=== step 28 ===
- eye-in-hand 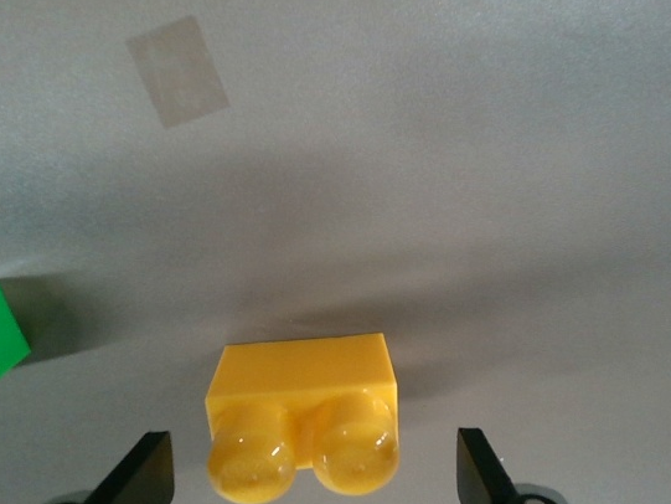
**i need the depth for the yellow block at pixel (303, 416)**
0.157 m

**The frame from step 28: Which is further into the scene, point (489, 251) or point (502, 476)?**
point (489, 251)

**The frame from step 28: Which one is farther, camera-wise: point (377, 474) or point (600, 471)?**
point (600, 471)

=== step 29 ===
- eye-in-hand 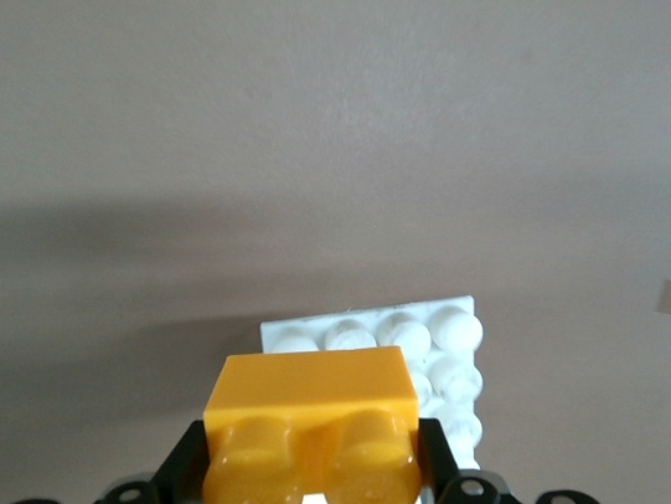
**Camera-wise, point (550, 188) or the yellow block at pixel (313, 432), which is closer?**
the yellow block at pixel (313, 432)

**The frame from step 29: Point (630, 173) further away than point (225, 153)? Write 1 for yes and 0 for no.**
1

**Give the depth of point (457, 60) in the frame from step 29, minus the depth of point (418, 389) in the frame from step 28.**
0.068 m

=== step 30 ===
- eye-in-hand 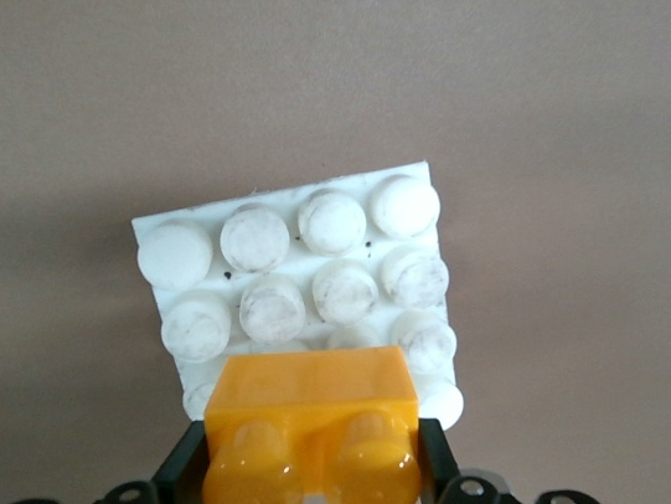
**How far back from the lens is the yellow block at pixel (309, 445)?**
0.137 m

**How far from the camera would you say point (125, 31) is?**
0.180 m

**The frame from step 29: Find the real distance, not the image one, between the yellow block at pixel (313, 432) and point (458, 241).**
0.176 m

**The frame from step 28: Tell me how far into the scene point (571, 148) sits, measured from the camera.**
0.172 m

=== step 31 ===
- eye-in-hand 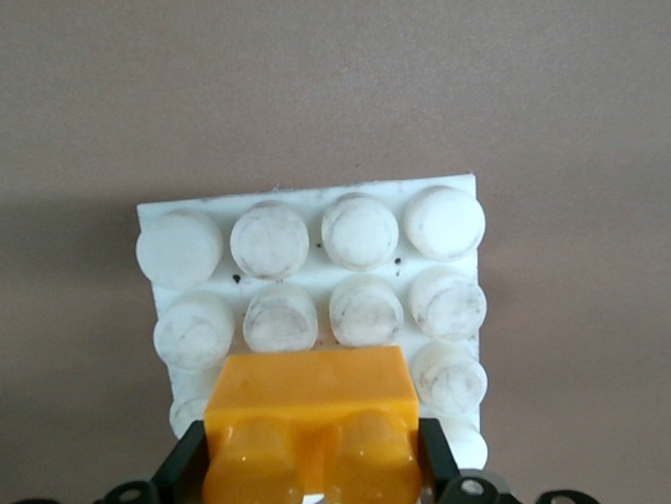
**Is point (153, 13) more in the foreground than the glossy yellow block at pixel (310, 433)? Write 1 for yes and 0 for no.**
0

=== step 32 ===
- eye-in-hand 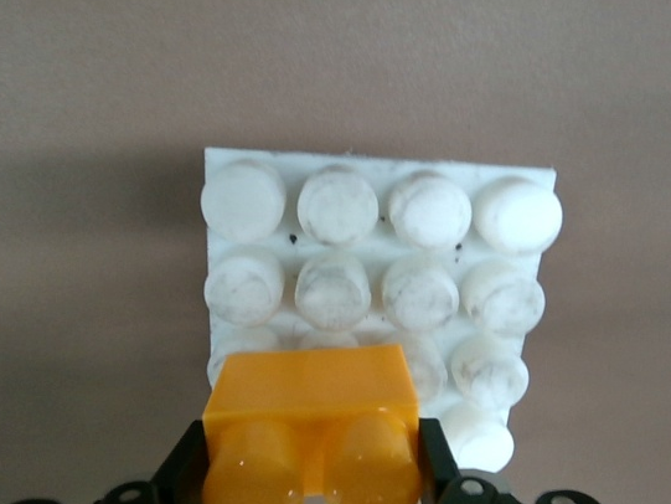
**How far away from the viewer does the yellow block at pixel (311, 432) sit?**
0.136 m

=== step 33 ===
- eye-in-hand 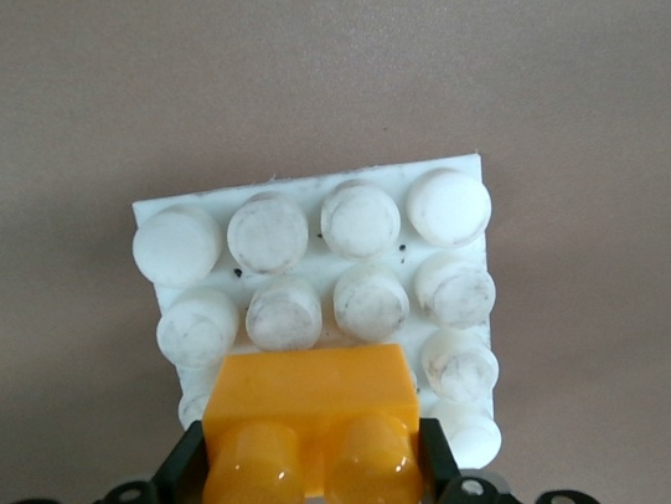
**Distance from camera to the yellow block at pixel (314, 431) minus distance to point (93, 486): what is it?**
-0.069 m

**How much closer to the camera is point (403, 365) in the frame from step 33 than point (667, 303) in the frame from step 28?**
0.036 m

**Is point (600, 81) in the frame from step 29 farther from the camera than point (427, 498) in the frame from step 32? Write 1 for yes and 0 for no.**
1

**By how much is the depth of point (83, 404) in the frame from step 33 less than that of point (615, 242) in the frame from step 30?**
0.042 m

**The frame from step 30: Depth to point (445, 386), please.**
0.200 m

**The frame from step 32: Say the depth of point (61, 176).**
0.173 m

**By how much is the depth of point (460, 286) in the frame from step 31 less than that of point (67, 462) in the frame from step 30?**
0.052 m

